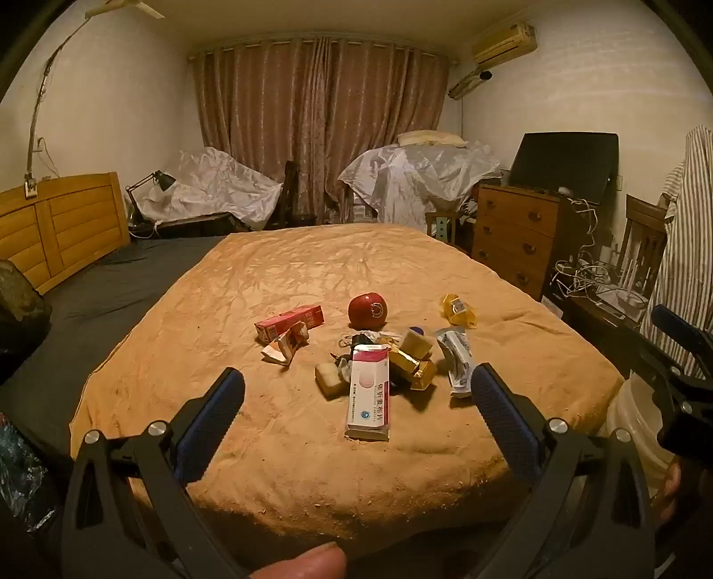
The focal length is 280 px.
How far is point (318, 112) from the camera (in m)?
2.260
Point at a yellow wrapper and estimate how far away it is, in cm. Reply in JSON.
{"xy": [456, 310], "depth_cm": 54.5}
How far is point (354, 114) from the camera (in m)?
2.378
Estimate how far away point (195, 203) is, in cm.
173.4
